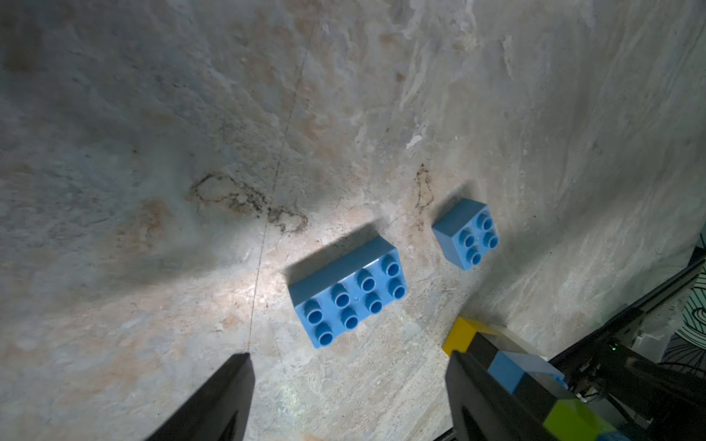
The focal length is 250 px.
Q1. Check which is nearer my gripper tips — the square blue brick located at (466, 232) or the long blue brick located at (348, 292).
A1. long blue brick

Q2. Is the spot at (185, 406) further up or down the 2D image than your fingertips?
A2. down

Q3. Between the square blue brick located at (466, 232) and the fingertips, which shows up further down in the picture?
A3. the fingertips

